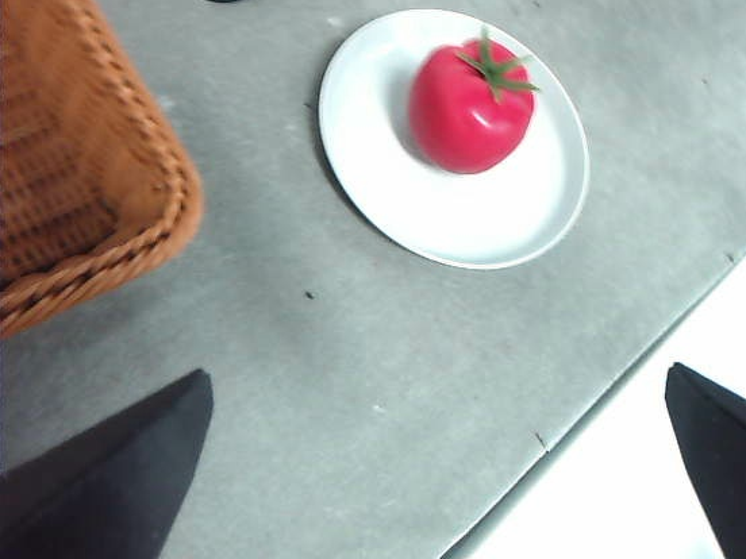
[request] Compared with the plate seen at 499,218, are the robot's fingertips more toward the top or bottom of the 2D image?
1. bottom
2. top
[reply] 1
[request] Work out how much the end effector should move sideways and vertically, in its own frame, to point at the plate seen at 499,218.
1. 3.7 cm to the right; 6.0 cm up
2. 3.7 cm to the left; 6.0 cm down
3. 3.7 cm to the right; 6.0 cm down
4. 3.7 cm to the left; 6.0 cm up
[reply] 3
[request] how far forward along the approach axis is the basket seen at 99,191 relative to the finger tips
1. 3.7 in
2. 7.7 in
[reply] 2
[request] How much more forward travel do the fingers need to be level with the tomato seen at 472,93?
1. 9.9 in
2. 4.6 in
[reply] 1
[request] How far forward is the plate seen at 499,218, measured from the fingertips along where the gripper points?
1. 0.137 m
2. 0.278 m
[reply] 2
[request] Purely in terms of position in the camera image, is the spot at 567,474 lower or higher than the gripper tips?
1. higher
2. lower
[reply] 2
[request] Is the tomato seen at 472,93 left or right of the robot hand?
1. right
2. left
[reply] 1
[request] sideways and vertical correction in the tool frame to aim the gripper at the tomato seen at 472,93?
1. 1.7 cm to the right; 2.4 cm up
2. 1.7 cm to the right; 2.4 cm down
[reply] 1
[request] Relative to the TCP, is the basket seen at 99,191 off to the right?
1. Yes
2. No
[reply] 2
